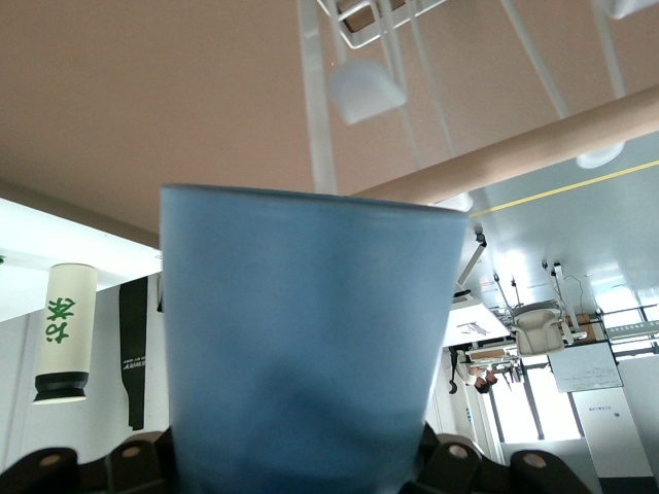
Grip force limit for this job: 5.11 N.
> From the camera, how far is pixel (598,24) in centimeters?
About 30.0 centimeters.
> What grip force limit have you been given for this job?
The grip force limit is 5.11 N.
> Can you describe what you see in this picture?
A large blue cup fills the middle of an upside-down view of a room, with a tan surface, a white cylindrical container with green characters, and a chair and people in the background.
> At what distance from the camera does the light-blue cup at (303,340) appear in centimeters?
About 8.0 centimeters.
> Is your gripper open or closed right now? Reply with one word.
Open
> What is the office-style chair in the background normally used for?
Sitting on
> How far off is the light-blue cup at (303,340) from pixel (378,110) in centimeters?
About 8.1 centimeters.
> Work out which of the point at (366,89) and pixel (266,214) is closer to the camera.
Pixel (266,214).
